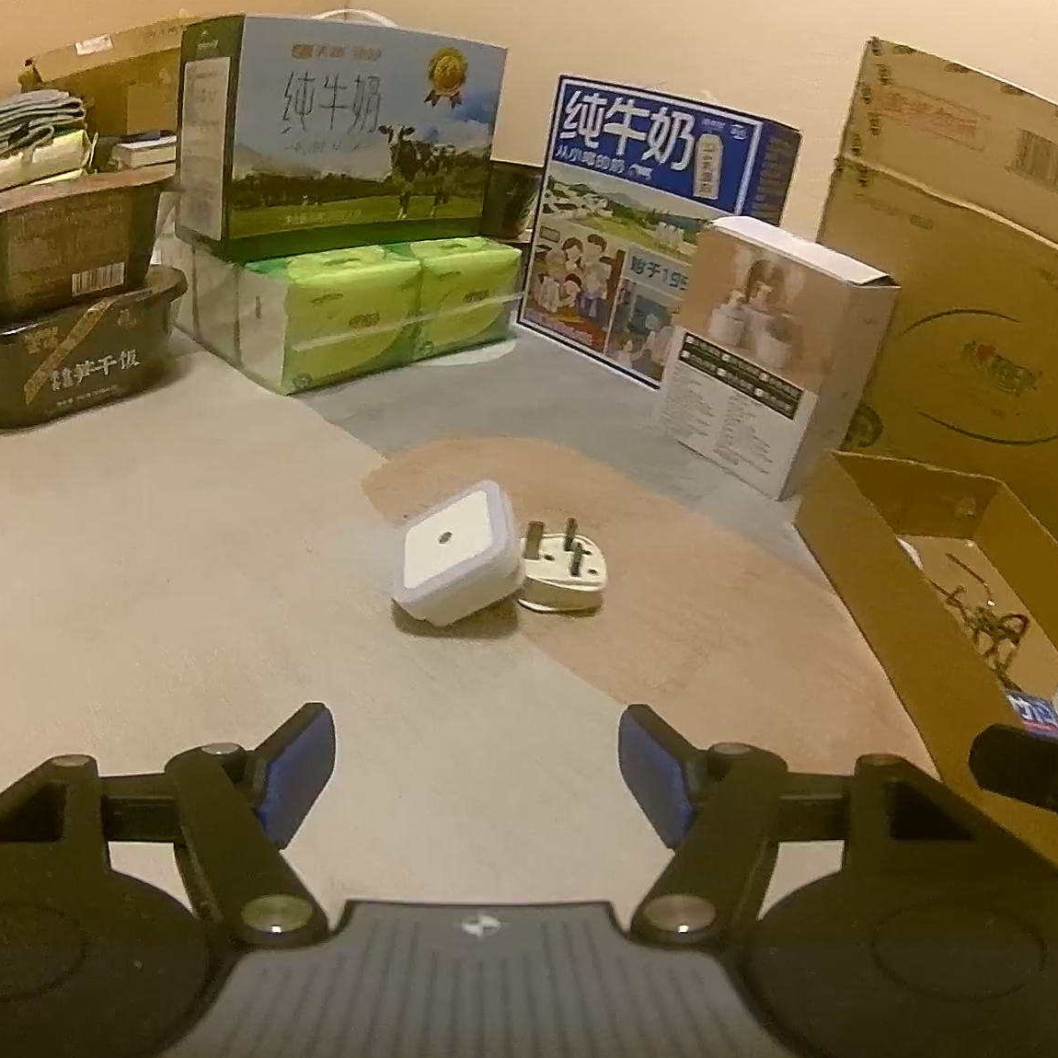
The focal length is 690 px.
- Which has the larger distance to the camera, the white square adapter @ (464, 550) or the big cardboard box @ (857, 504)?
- the big cardboard box
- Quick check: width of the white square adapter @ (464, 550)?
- approximately 6.8 cm
